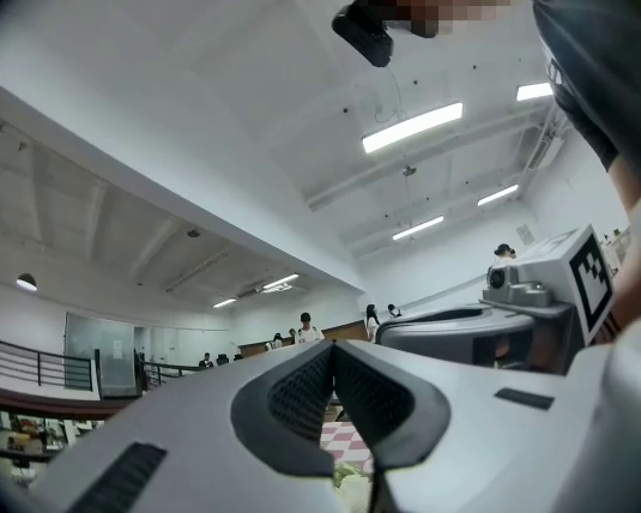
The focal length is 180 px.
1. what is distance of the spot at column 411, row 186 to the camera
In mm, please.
3556 millimetres
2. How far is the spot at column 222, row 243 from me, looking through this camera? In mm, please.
3997 millimetres
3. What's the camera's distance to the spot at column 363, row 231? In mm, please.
4883 millimetres
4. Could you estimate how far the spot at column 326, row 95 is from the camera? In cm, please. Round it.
190 centimetres
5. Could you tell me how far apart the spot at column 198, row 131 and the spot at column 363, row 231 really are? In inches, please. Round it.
169 inches
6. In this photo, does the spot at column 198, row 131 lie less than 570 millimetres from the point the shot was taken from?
nope
